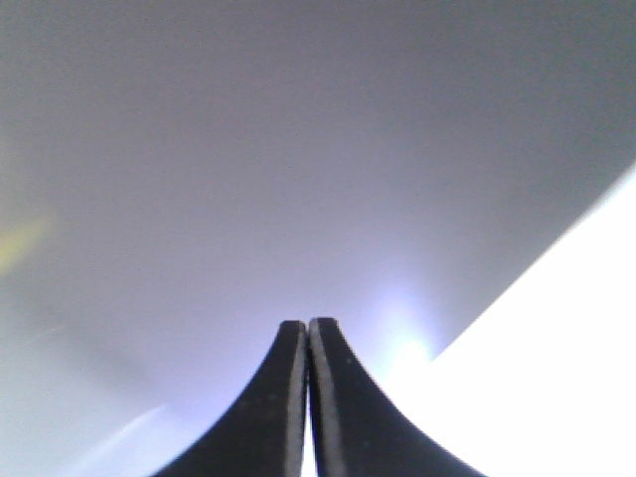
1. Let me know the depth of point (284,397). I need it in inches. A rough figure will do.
Depth: 3 in.
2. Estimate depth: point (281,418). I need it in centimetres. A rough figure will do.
About 8 cm.
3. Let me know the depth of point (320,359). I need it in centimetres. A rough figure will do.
10 cm, roughly.
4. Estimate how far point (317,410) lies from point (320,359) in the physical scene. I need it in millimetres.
That's roughly 15 mm.
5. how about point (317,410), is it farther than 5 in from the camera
no
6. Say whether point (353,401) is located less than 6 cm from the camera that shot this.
no
